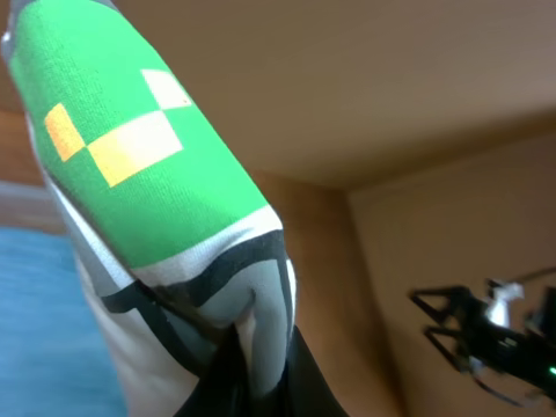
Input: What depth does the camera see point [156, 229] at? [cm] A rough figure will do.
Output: 9 cm.
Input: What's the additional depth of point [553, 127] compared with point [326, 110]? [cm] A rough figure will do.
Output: 25 cm.
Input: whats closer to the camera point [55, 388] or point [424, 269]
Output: Point [55, 388].
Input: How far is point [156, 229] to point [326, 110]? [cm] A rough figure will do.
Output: 56 cm.
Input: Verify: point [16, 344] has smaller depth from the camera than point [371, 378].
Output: Yes.
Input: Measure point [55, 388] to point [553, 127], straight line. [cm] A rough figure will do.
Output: 104 cm.
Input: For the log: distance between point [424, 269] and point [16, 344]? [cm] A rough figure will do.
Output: 92 cm.
